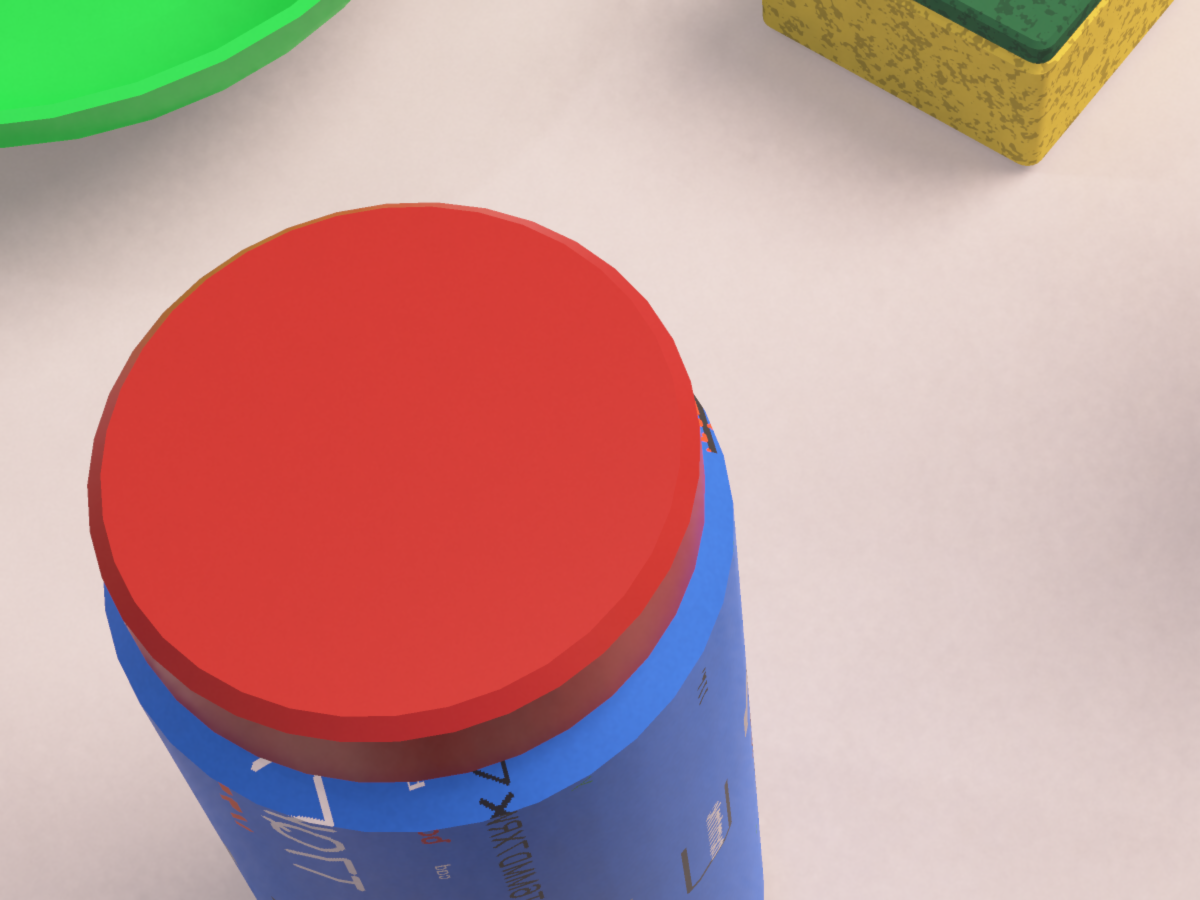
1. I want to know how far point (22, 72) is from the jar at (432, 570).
10.3 inches
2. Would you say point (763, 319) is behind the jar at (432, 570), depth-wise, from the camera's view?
Yep
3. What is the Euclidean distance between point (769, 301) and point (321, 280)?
7.3 inches
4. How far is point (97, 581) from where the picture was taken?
17.5 inches
